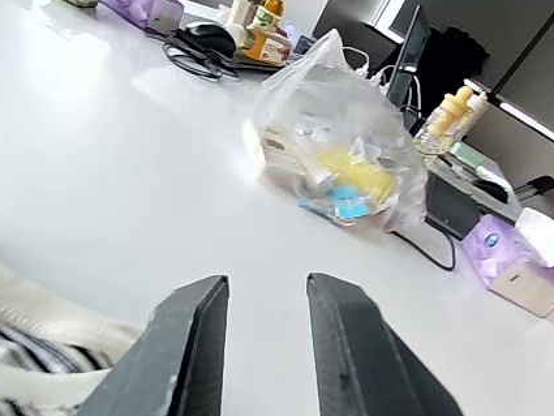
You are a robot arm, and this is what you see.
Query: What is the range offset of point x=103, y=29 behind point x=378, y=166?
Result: Approximately 16.5 centimeters.
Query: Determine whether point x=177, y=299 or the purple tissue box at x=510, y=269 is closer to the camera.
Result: Point x=177, y=299.
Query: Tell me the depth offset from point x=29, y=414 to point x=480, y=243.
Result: Approximately 44.0 centimeters.
